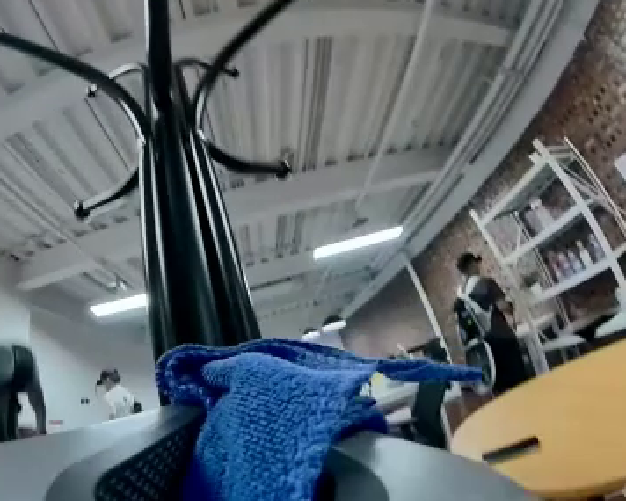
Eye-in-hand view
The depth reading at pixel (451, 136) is 3.3 metres.
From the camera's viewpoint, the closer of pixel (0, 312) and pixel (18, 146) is pixel (18, 146).
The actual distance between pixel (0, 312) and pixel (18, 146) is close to 1.9 metres.
